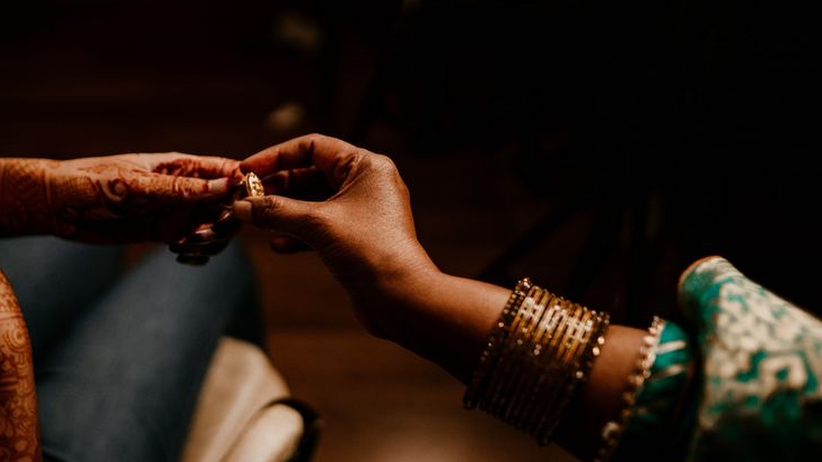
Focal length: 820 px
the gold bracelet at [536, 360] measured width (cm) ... 6.5
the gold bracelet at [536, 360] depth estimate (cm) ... 39.6
